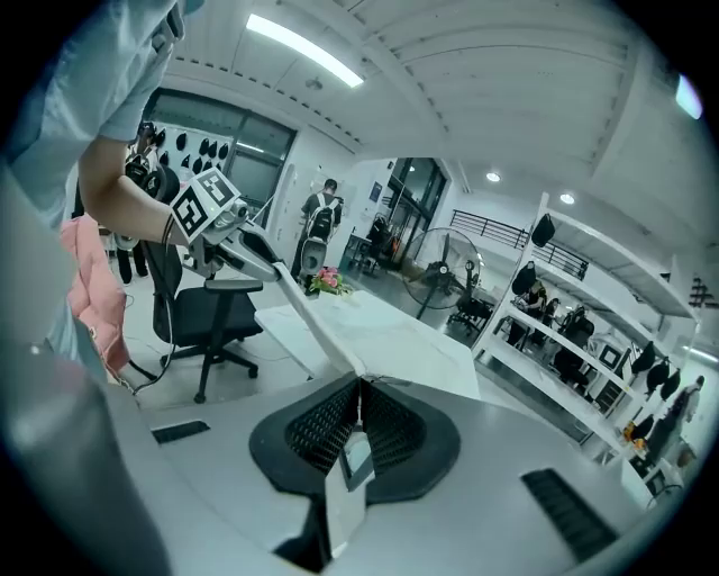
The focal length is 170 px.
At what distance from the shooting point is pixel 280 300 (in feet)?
6.467

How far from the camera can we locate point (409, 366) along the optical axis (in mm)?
492

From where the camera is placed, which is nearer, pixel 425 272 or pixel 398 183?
pixel 425 272

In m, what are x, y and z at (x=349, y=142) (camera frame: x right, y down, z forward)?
(-0.206, -2.909, 2.677)

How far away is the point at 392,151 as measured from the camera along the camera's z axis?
244.7cm

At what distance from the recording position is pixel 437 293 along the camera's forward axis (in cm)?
163.9

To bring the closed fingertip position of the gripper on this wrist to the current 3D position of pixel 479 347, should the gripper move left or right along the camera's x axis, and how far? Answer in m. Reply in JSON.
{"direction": "right", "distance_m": 0.993}

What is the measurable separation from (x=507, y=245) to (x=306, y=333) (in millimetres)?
7629

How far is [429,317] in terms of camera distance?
8.448ft

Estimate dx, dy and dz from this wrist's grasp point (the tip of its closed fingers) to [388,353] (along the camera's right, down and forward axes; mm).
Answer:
(95, 145, 412)

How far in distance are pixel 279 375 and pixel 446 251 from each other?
1.731 metres

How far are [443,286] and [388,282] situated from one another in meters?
2.338

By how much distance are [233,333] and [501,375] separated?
8.411 feet

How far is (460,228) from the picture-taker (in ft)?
20.730

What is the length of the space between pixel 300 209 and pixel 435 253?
84.90 inches

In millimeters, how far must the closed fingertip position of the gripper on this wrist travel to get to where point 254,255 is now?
225

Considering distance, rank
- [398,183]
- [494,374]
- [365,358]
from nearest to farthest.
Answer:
[365,358] < [494,374] < [398,183]

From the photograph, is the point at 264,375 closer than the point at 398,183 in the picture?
Yes

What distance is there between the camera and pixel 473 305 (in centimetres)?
245.9

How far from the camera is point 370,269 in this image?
14.320 feet

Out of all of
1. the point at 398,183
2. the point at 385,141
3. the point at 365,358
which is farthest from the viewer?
the point at 398,183

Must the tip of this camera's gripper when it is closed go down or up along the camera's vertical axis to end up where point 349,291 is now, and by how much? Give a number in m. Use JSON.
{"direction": "up", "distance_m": 0.051}

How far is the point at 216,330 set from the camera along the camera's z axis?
0.617 metres

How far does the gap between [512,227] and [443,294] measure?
629.8 cm

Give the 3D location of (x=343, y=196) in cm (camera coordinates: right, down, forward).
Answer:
(-33.6, -184.6, 302.7)

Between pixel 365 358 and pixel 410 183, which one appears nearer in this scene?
pixel 365 358

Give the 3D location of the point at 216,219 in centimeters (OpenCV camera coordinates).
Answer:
(-19.9, -9.9, 18.2)
